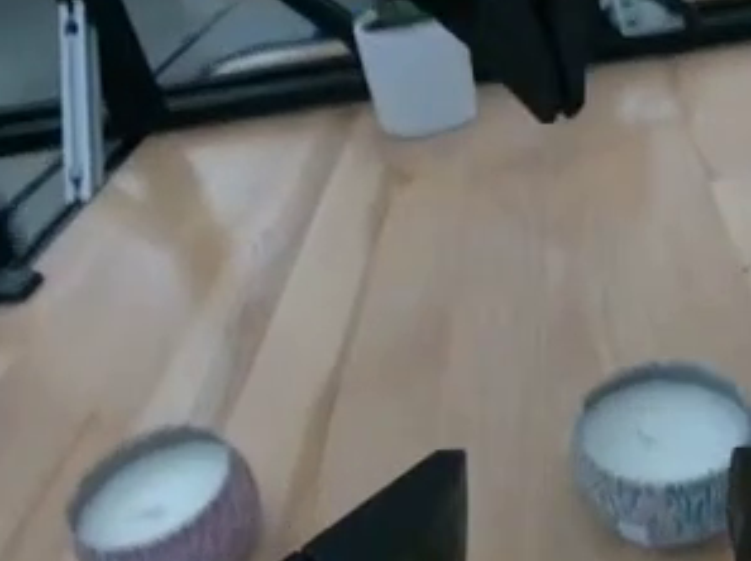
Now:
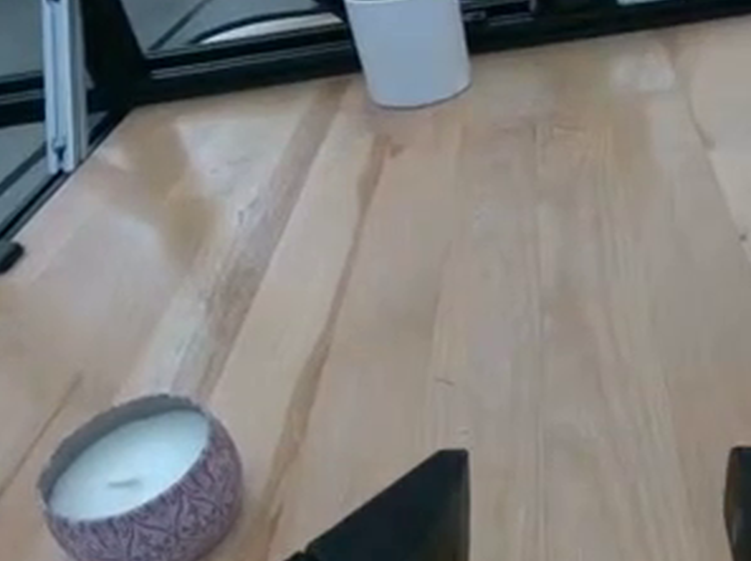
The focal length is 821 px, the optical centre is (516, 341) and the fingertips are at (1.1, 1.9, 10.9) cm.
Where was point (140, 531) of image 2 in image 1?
[164, 559]
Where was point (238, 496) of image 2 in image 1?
[257, 524]
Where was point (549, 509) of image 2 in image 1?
[557, 531]
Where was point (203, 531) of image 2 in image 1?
[224, 559]
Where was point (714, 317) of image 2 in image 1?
[716, 345]
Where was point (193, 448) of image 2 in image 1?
[213, 478]
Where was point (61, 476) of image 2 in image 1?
[87, 505]
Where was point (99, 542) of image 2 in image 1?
out of view
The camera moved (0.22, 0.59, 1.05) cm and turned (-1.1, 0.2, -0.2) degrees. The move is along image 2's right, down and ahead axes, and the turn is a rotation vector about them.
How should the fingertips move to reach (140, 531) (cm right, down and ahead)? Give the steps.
Same point in image 1: (164, 559)
Lens distortion: small
Corrected for the turn = (164, 559) rotated by (1.1, -0.2, 0.2) degrees = (162, 541)
Disparity in x = 162 - 140 = 22 px
Pixels from centre = 162 - 516 = -354 px
Depth = (focal length × move right - pixels from centre × move ahead) / disparity = (821 × 0.22 - (-354) × 1.05) / 22 = (180.62 - (-371.7)) / 22 = 552.32 / 22 = 25.1 cm
Right of the camera = (x - centre x) × depth / focal length = (140 - 516) × 25.1 / 821 = -11.5 cm
Down from the camera = (y - centre y) × depth / focal length = (531 - 341) × 25.1 / 821 = 5.8 cm
From the fingertips = (right, down, depth) - fingertips = (-11.5, 5.8, 25.1) - (1.1, 1.9, 10.9) = (-12.6, 3.9, 14.2) cm
Between the fingers? no
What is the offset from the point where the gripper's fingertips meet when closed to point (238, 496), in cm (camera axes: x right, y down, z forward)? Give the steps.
Same point in image 1: (257, 524)
Lens distortion: small
Corrected for the turn = (257, 524) rotated by (1.1, -0.2, 0.2) degrees = (254, 507)
Disparity in x = 254 - 238 = 16 px
Pixels from centre = 254 - 516 = -262 px
Depth = (focal length × move right - pixels from centre × move ahead) / disparity = (821 × 0.22 - (-262) × 1.05) / 16 = (180.62 - (-275.1)) / 16 = 455.72 / 16 = 28.5 cm
Right of the camera = (x - centre x) × depth / focal length = (238 - 516) × 28.5 / 821 = -9.7 cm
Down from the camera = (y - centre y) × depth / focal length = (496 - 341) × 28.5 / 821 = 5.4 cm
From the fingertips = (right, down, depth) - fingertips = (-9.7, 5.4, 28.5) - (1.1, 1.9, 10.9) = (-10.8, 3.5, 17.6) cm
Between the fingers? no
